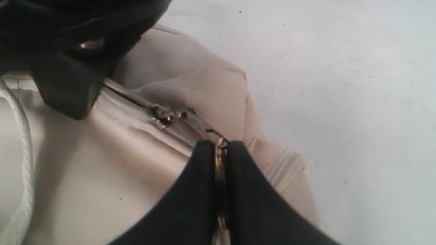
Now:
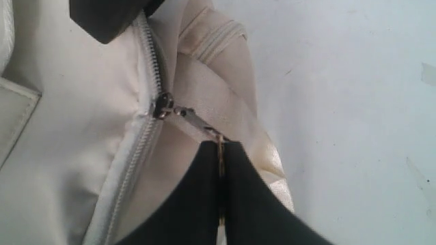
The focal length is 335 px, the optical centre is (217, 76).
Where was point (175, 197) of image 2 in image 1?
on the gripper
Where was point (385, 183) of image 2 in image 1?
out of view
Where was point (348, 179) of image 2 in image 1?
out of view
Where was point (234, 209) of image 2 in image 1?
on the gripper
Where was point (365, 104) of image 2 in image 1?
[431, 223]
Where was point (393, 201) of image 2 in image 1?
out of view
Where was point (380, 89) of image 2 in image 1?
out of view
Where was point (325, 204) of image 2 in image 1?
out of view
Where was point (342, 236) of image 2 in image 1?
out of view
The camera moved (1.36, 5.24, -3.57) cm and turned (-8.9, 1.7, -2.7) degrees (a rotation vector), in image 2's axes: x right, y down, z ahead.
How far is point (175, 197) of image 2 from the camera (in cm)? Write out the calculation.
Match in image 1: it moves with the camera, so can't triangulate
Estimated depth ≈ 8.1 cm
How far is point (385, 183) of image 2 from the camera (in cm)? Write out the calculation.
Match in image 1: out of view, so can't triangulate
Estimated depth ≈ 28.3 cm
